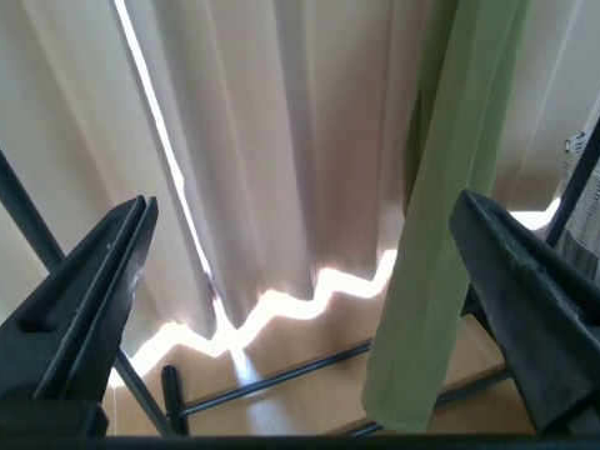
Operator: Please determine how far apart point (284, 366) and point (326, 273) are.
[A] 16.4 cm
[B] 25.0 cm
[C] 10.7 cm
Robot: B
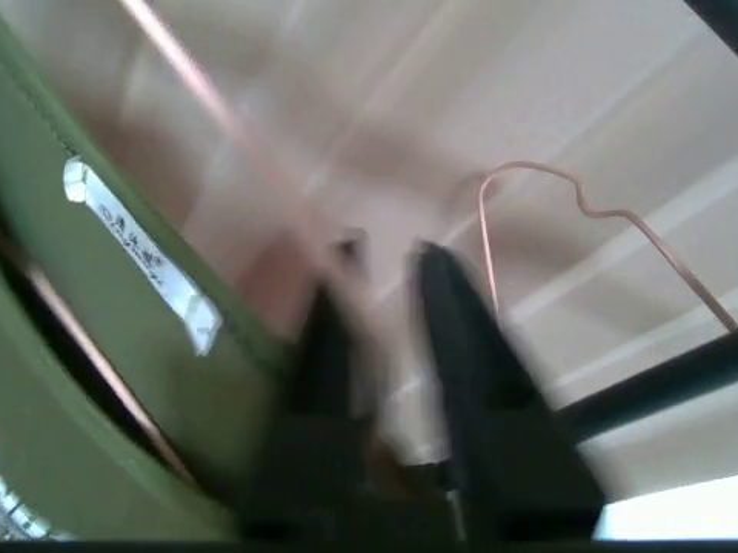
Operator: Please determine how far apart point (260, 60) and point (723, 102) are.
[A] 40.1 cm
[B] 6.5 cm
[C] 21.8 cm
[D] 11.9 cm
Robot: A
